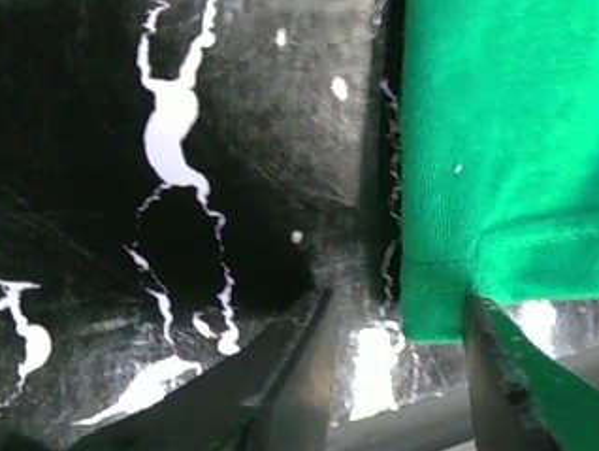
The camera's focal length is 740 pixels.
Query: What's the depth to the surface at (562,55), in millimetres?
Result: 145 millimetres.
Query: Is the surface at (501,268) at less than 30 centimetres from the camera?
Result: Yes.
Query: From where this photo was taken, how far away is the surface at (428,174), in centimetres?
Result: 14.4 centimetres.
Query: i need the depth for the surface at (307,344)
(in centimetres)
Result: 12.1 centimetres.
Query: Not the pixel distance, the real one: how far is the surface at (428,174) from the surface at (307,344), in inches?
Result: 1.7 inches.
